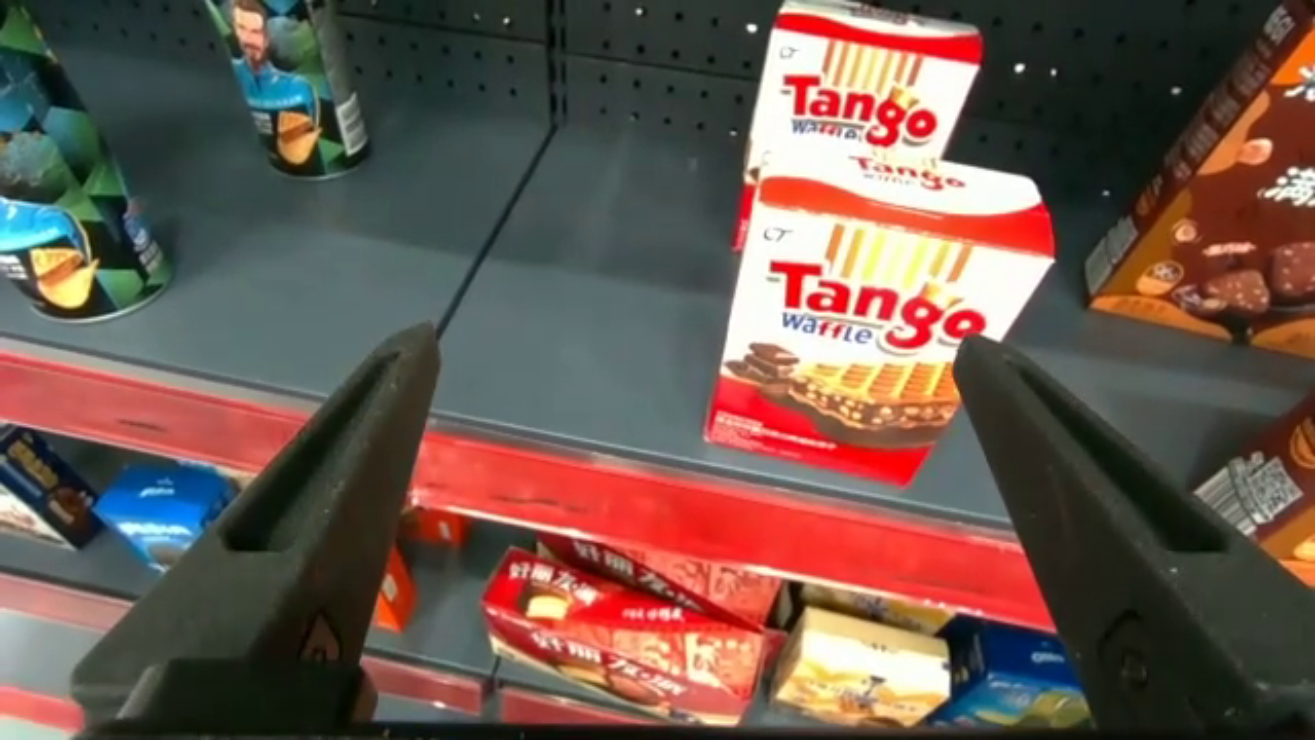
Q: How long is the red cracker box near [627, 644] from one end to the other, in centimetres? Reply in plain English.
A: I make the red cracker box near [627, 644] about 24.6 centimetres.
Q: What's the straight distance from the Tango wafer box near [900, 245] over to the brown chocolate box near [1203, 264], in centimetres? Reply in plain English.
A: 27.6 centimetres or so.
